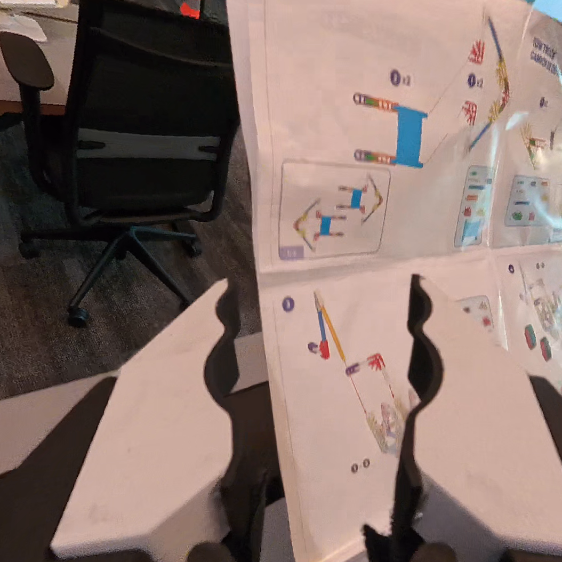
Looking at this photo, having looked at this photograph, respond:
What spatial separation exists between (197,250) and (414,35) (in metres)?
1.843

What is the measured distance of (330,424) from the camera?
218 millimetres

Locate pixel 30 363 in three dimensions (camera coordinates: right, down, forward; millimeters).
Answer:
(-791, 279, 1459)

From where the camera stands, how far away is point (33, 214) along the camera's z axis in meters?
1.957

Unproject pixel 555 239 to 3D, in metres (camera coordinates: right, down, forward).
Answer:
(0.224, -0.033, 0.330)

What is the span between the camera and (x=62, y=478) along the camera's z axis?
7.1 cm

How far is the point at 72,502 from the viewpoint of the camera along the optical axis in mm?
67

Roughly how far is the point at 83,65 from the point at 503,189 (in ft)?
3.256

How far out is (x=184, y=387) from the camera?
89 millimetres

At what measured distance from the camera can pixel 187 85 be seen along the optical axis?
1.171 m

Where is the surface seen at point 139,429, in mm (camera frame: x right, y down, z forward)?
(-25, 28, 79)

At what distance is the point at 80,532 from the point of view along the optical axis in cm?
6.2

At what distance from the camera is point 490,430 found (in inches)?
2.84

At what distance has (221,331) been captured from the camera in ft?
0.348

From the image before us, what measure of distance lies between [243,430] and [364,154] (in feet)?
0.971

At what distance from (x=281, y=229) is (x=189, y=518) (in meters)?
0.152

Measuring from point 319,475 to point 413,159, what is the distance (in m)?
0.175
